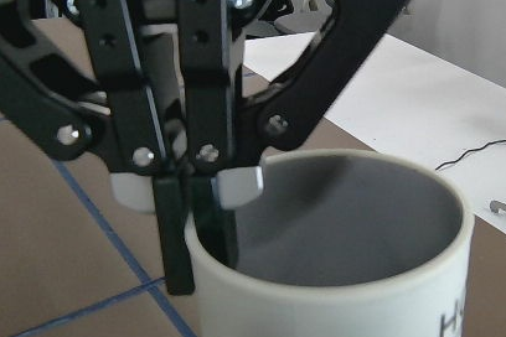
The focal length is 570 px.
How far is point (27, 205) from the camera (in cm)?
64.9
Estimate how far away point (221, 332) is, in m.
0.17
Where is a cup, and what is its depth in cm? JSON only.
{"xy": [331, 326], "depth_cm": 15.9}
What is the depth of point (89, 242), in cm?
60.9
